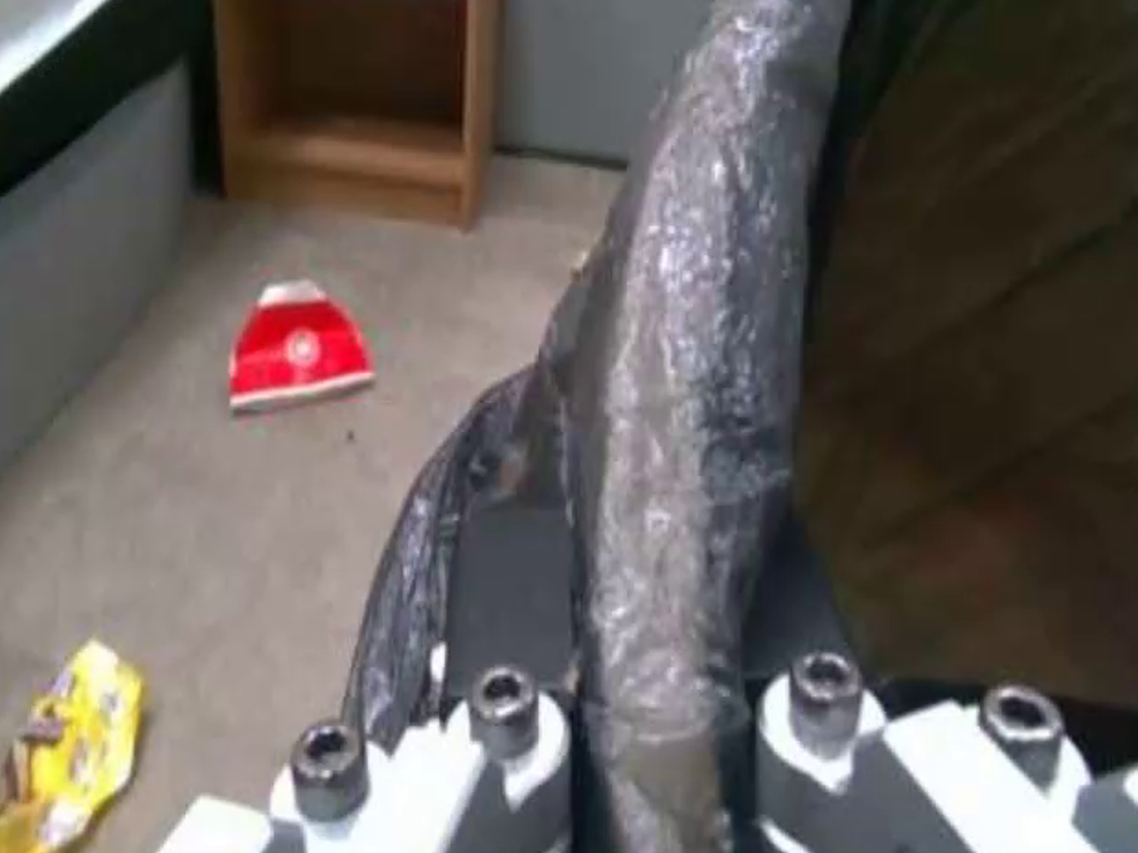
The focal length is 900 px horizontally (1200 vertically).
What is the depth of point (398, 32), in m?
1.601
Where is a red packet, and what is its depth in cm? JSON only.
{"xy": [298, 348], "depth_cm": 103.4}
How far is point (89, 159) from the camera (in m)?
0.930
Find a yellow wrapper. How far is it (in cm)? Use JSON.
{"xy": [34, 826], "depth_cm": 57.9}
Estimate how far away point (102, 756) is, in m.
0.625
